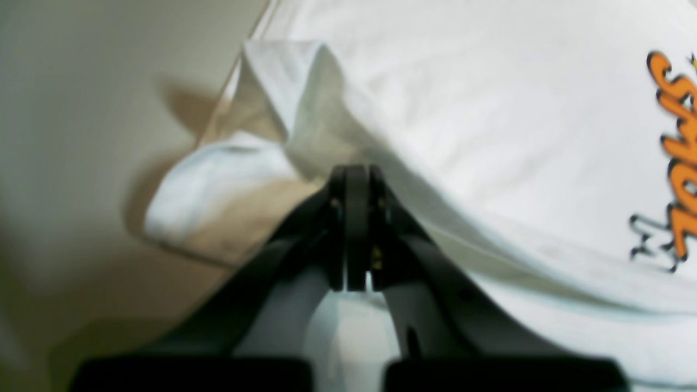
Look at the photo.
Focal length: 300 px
Question: Tell me how far into the scene the point at (594, 236) sits, measured from the camera.
[A] 77.7 cm
[B] 46.3 cm
[C] 16.4 cm
[D] 27.6 cm
Answer: [C]

Question: Tell me how far into the scene the point at (585, 291) sits, measured from the camera.
[A] 15.0 cm
[B] 23.8 cm
Answer: [A]

Question: Tell me how far into the scene the point at (389, 91) sits, measured from the camera.
[A] 35.7 cm
[B] 52.9 cm
[C] 16.3 cm
[D] 24.1 cm
Answer: [C]

Question: Tell me how far into the scene the point at (318, 171) sits, measured from the camera.
[A] 1.4 cm
[B] 6.6 cm
[C] 14.3 cm
[D] 3.0 cm
Answer: [C]

Question: Tell me how far into the scene the point at (25, 135) sits, measured from the camera.
[A] 4.7 cm
[B] 13.4 cm
[C] 22.7 cm
[D] 7.9 cm
Answer: [B]

Question: Tell me how far into the scene the point at (31, 97) sits, measured from the camera.
[A] 13.9 cm
[B] 29.6 cm
Answer: [A]

Question: If I'm looking through this camera, how far away is the point at (270, 74)?
[A] 20.9 cm
[B] 29.4 cm
[C] 10.5 cm
[D] 14.8 cm
Answer: [D]

Question: What is the true 3D distance from the point at (594, 236) to the point at (270, 74)?
[A] 19.6 cm
[B] 9.1 cm
Answer: [A]

